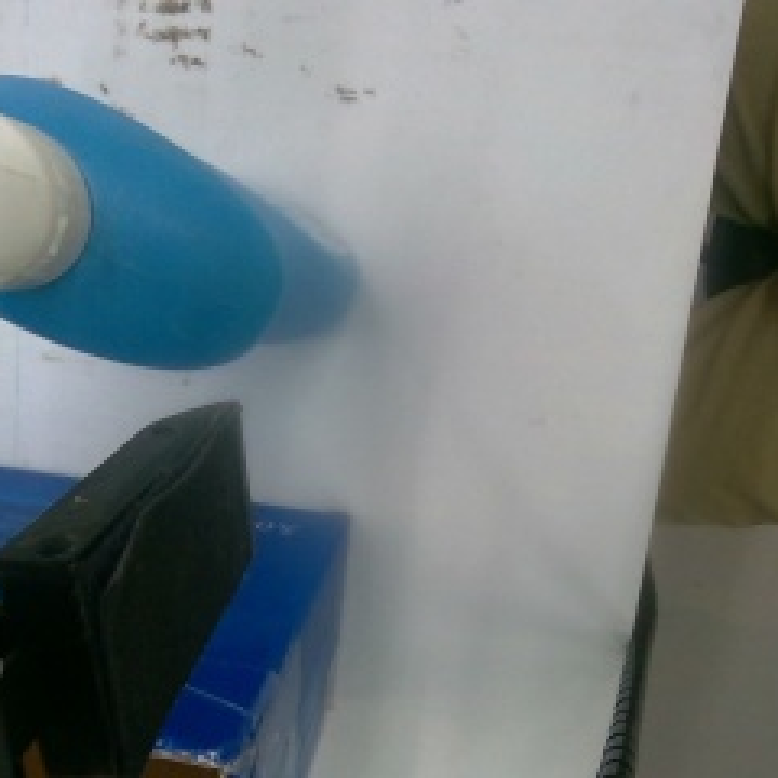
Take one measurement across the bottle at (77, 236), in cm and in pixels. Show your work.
Physical size ≈ 4.9 cm
Endpoints: (32, 328), (135, 122)
Size in pixels = sqrt((135 - 32)^2 + (328 - 122)^2) = 230 px
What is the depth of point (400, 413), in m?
0.321
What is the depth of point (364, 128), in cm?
30.3
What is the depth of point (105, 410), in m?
0.319
